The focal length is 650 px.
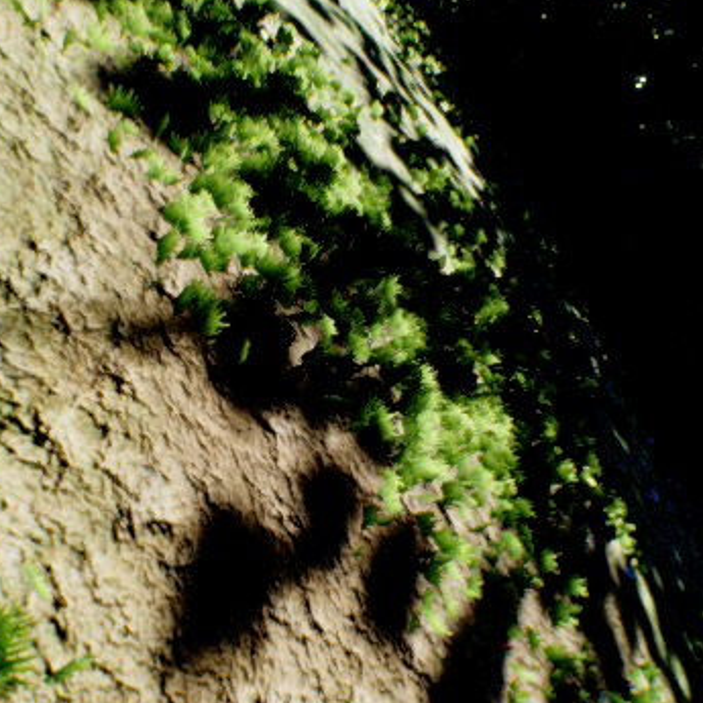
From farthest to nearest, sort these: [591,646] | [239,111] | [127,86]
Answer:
[591,646], [239,111], [127,86]

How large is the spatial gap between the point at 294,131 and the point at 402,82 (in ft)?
10.9

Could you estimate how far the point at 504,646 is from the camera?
7.47ft

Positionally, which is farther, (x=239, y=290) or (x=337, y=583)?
(x=239, y=290)

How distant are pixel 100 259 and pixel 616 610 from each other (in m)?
3.07

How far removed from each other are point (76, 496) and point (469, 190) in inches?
207

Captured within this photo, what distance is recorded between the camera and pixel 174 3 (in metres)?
2.69

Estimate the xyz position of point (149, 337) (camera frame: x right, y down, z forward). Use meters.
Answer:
(-0.52, -0.04, 1.64)

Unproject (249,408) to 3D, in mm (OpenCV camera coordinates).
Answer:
(-298, 165, 1847)

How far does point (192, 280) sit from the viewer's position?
1921 millimetres

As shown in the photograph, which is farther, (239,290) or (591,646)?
(591,646)

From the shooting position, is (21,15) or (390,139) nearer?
(21,15)

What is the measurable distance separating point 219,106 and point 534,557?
7.62 feet

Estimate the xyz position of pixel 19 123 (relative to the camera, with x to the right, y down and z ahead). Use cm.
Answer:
(-86, -59, 163)

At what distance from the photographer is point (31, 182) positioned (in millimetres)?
1554

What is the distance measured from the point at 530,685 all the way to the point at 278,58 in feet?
9.95

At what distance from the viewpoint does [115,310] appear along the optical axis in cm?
158

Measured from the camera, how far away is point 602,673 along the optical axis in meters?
2.92

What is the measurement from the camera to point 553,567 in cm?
306

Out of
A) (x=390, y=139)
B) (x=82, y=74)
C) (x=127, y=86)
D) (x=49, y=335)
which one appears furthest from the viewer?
(x=390, y=139)

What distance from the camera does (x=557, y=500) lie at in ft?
11.1

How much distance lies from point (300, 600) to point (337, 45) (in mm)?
4016

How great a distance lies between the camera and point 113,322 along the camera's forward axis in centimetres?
155
